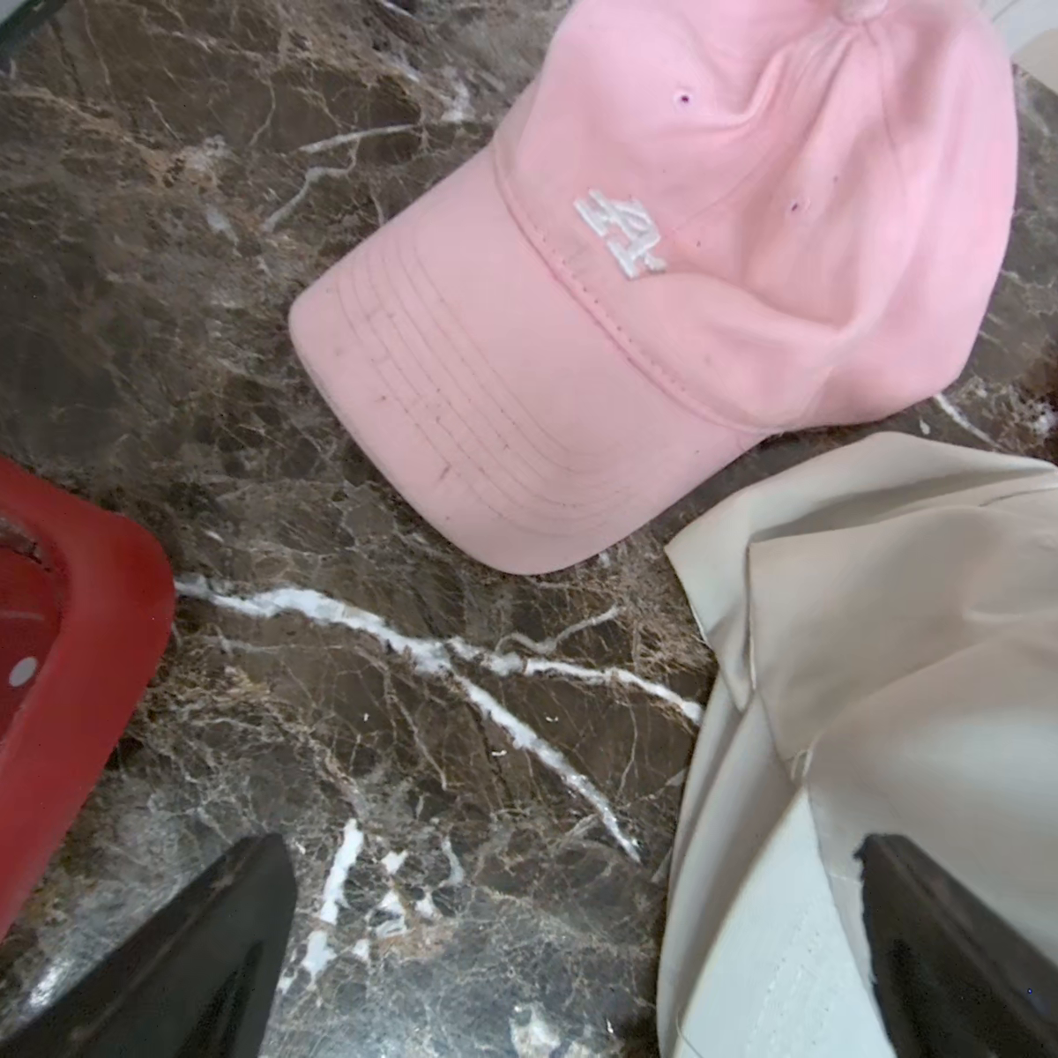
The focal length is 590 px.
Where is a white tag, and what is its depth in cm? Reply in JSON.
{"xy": [610, 214], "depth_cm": 17.9}
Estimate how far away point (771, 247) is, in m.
0.192
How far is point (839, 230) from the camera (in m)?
0.177
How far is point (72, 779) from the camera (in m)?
0.144
